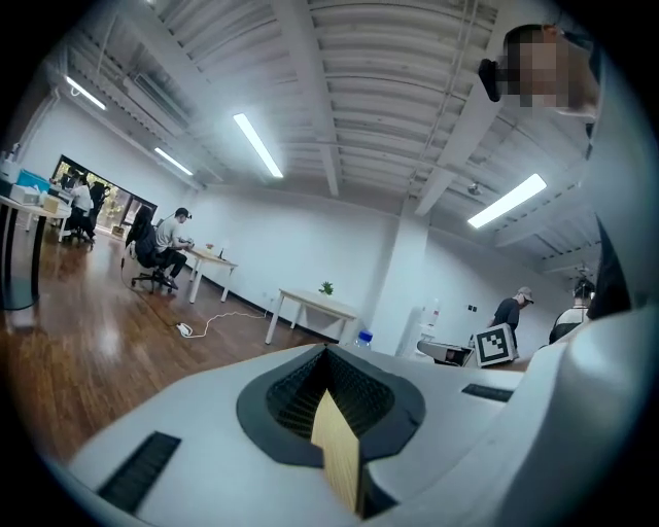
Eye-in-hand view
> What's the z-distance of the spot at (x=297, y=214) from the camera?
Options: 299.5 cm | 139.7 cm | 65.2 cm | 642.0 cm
299.5 cm
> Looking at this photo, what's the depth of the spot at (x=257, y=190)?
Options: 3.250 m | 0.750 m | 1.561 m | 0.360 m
3.250 m
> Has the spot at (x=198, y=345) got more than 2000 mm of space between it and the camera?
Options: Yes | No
No
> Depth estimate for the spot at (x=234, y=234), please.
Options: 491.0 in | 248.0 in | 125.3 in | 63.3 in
125.3 in
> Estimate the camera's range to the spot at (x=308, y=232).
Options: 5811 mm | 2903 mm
2903 mm
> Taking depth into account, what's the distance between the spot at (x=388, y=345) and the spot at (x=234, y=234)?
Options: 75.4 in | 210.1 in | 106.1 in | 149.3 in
149.3 in
